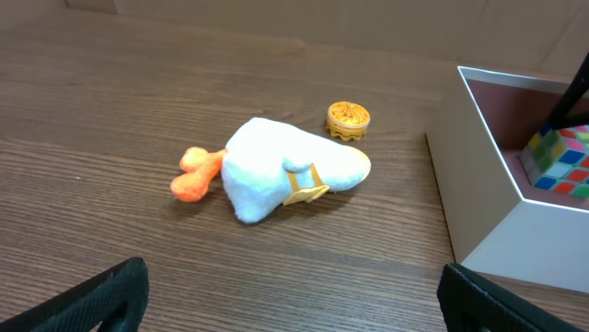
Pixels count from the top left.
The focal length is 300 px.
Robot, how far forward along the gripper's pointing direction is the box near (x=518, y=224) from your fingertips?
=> 3.5in
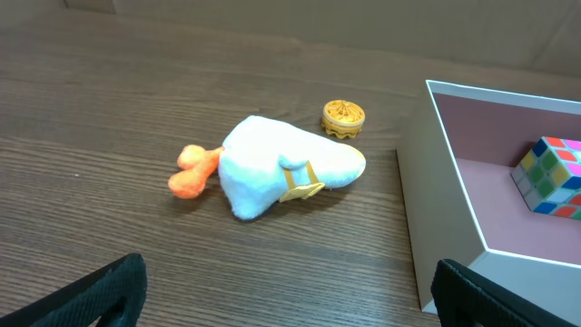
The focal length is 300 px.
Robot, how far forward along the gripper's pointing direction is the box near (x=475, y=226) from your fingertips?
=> 2.5in
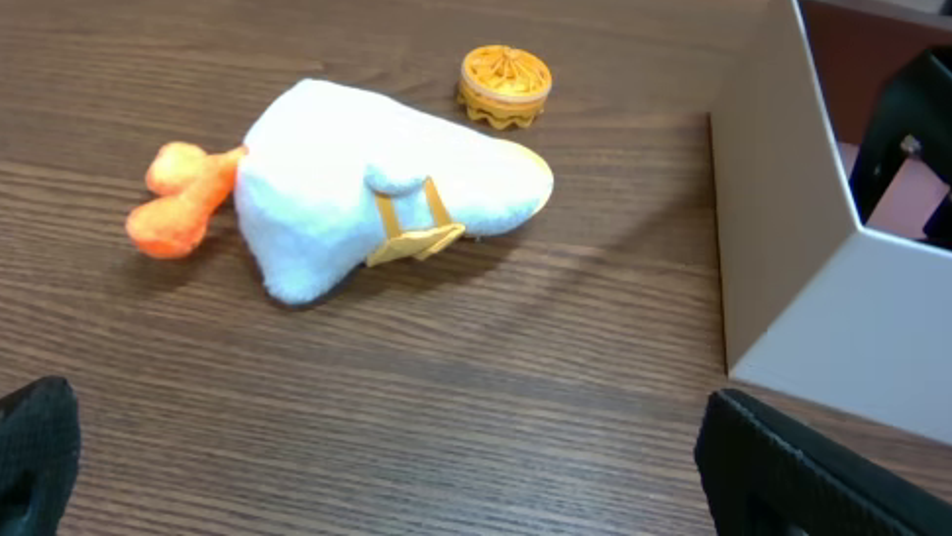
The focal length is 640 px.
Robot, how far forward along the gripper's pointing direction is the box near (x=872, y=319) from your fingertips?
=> 3.8in
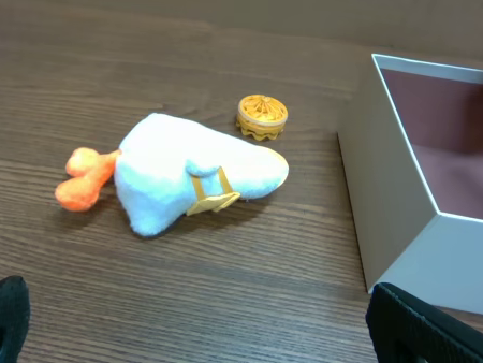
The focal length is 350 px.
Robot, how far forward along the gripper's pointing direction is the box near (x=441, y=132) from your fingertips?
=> 10.7in
